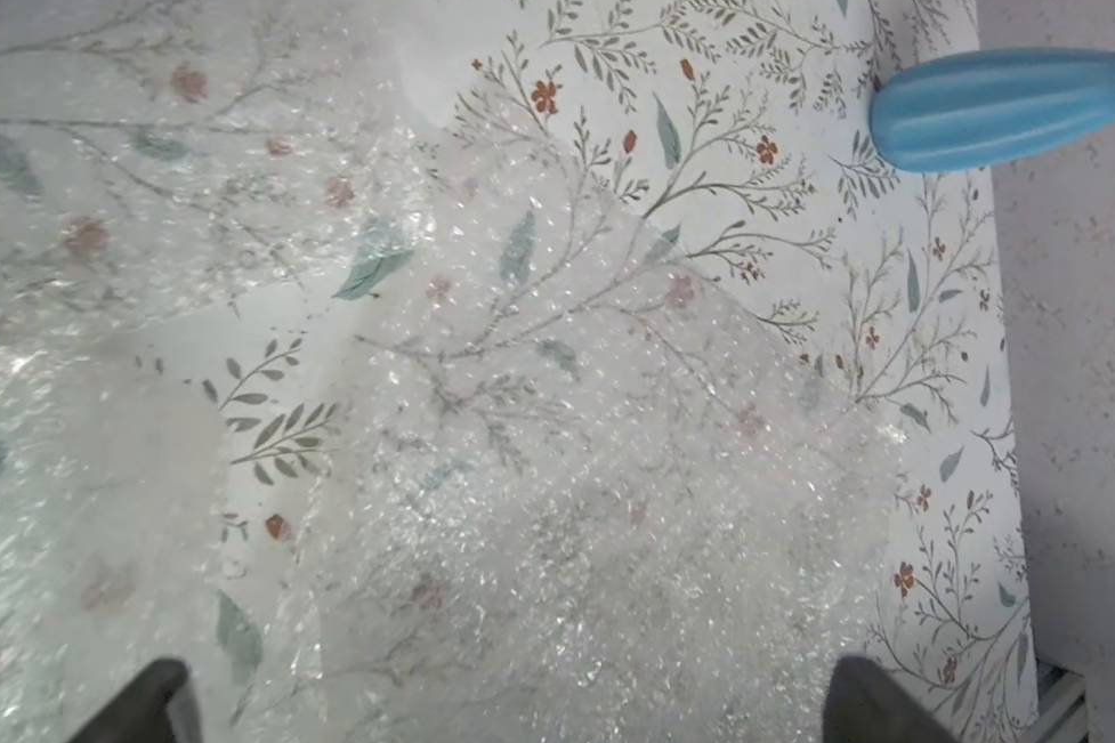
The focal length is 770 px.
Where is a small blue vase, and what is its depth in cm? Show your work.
Location: (974, 110)
Edge pixels: (1015, 50), (1034, 153)
Span in the image = √((1034 - 1015)² + (153 - 50)²) = 105 px
Actual span ≈ 4.9 cm
Distance from the camera = focal length · actual span / span in the image = 770 · 4.9 / 105 = 35.9 cm
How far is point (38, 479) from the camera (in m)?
0.206
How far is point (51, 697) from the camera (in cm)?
20.6
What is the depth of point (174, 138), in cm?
22.6
